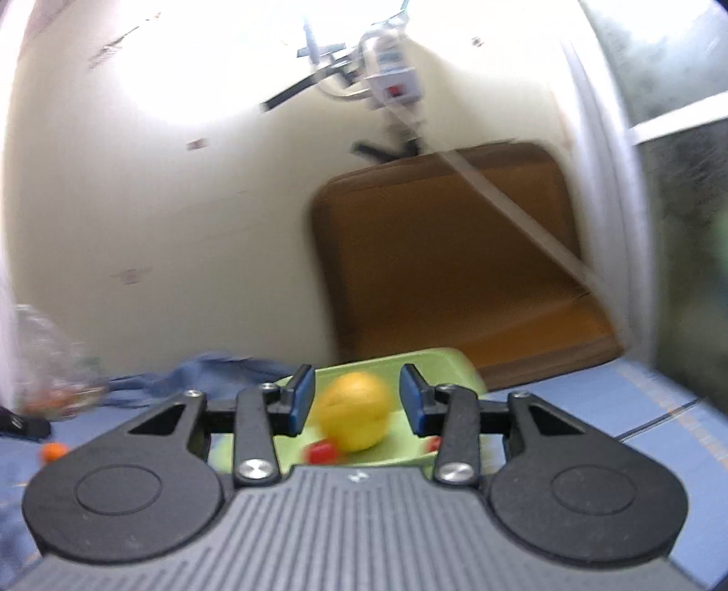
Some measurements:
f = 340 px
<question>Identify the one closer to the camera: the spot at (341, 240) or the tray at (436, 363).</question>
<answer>the tray at (436, 363)</answer>
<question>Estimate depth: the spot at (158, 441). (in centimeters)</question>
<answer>5.8 cm</answer>
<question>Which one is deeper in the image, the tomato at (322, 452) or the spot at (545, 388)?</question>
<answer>the spot at (545, 388)</answer>
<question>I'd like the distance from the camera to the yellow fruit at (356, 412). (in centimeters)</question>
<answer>23.7 cm</answer>
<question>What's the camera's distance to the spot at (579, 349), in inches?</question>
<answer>12.3 in</answer>
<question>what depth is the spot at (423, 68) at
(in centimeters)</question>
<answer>41.3 cm</answer>
